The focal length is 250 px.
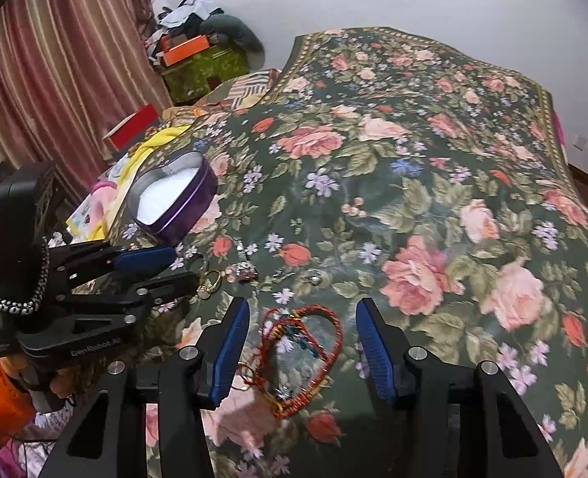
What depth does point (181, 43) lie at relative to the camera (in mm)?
1067

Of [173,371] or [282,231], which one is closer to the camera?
[173,371]

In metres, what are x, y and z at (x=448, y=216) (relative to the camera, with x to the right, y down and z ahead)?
(0.111, -0.017, 0.159)

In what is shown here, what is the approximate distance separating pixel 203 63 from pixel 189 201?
4.840 feet

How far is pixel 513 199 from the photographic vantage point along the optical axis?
15.0cm

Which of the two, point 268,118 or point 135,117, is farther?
point 135,117

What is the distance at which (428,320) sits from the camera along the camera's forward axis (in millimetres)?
127

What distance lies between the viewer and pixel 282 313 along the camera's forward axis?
0.161m

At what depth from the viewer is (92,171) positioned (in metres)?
1.237

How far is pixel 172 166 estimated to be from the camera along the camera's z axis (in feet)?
0.821

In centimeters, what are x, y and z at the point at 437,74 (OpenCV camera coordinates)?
(33.7, -39.1, 43.8)

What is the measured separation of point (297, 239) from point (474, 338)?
141mm

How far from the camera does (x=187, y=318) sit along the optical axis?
0.171m

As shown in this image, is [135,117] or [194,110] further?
[135,117]

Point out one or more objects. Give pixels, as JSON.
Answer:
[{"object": "red braided bracelet", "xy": [303, 352]}]

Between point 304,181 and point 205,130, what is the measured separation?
21.4cm

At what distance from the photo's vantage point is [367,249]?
174mm

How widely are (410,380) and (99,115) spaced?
76.12 inches
